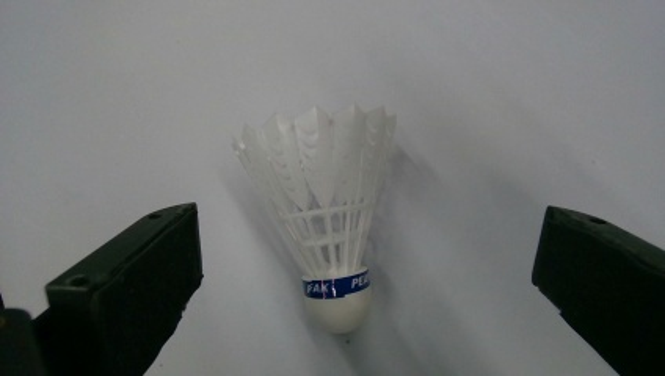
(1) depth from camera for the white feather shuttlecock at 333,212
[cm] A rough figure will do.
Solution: 12
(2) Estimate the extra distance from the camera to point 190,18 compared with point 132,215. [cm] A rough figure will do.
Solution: 4
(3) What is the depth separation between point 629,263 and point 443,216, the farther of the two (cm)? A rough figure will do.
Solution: 9
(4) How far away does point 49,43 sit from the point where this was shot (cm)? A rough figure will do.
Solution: 21
